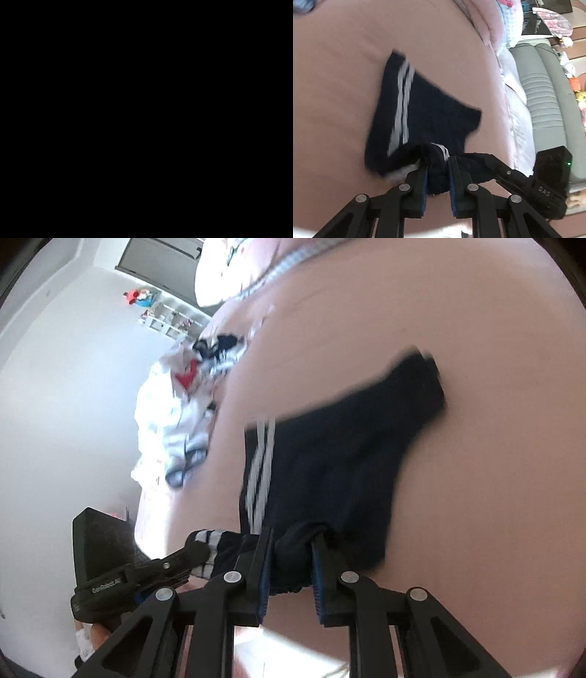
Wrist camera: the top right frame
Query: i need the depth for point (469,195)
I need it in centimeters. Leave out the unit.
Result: 7.5
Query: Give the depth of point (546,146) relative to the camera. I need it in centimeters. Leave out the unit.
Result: 93.9
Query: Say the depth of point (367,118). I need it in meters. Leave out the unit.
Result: 0.158
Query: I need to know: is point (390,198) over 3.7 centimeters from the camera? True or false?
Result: true
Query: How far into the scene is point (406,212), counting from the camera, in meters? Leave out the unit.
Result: 0.066
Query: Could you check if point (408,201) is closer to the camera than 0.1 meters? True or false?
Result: true
